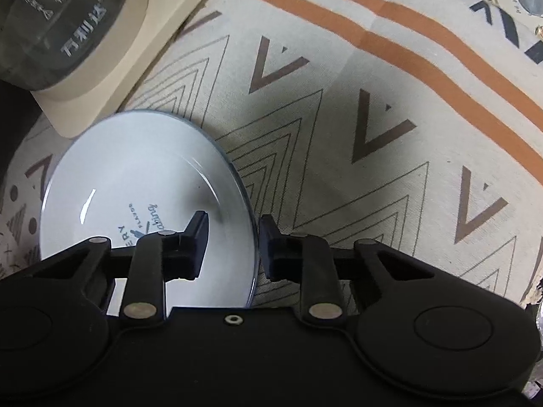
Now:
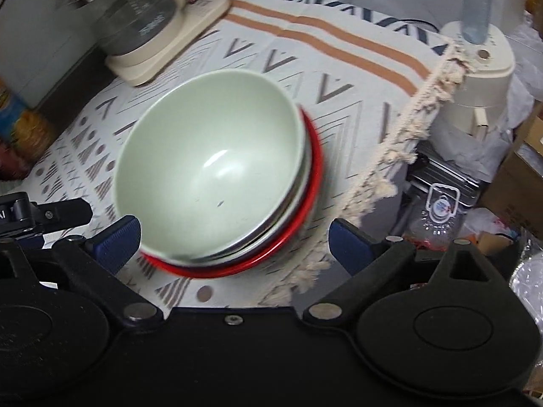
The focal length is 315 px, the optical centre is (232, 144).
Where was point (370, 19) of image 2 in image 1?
[515, 39]
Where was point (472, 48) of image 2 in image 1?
[530, 20]
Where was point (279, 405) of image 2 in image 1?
on the gripper
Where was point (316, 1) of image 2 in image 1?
out of view
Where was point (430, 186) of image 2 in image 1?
hidden
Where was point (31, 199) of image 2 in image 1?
out of view
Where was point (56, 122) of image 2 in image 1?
out of view
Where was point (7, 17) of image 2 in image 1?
out of view
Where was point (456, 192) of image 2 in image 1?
hidden
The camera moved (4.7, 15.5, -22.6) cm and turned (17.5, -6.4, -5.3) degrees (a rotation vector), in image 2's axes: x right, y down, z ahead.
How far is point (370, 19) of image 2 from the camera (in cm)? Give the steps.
In image 1: (515, 39)
Lens distortion: too large to triangulate
Estimated depth ~ 36.7 cm
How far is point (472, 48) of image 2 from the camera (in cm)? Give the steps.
In image 1: (530, 20)
Lens distortion: too large to triangulate
Estimated depth ~ 55.7 cm
